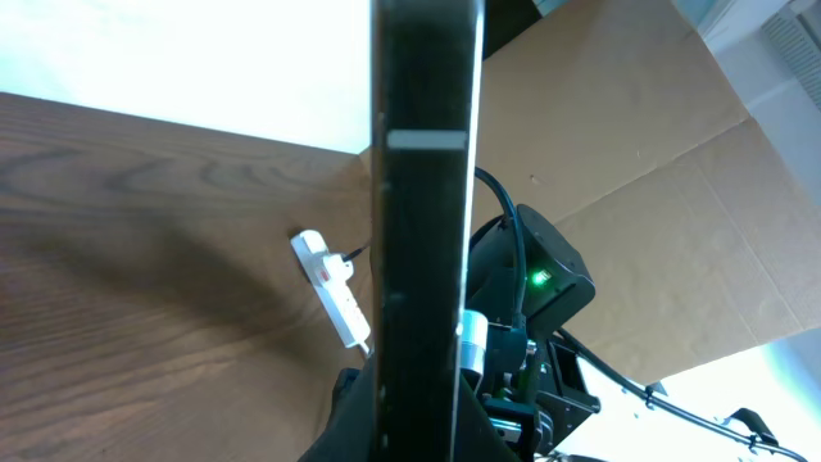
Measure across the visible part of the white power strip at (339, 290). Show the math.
Physical span ≈ 20.7 cm
Edge pixels: (308, 230), (366, 339)
Apparent span = √((366 - 308)² + (339 - 230)²) = 123 px
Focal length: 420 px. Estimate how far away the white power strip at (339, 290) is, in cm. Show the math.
Depth = focal length × physical span / apparent span = 420 × 20.7 / 123 = 70.7 cm
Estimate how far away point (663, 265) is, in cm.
87.7
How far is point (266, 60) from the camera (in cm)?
59.2
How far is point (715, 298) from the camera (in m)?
0.847
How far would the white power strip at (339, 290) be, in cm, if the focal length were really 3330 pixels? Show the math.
Depth = focal length × physical span / apparent span = 3330 × 20.7 / 123 = 560.4 cm
